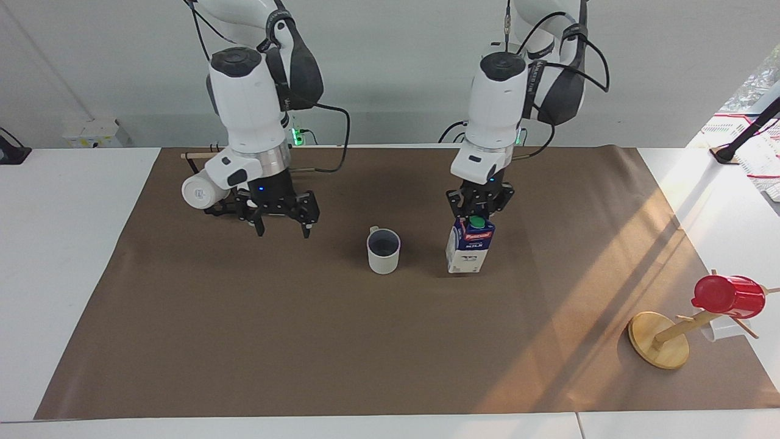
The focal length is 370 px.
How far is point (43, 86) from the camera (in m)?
1.678
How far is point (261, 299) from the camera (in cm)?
92.5
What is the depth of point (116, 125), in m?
1.858
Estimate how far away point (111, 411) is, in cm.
77.6
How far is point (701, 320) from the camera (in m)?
0.761
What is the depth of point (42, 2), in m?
1.410
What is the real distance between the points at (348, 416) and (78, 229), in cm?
90.2
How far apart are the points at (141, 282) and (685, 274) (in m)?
1.417
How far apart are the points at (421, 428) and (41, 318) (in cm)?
91.6
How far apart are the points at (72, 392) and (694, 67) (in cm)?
256.5
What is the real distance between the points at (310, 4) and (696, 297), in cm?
152.1
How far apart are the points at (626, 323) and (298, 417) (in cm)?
79.3
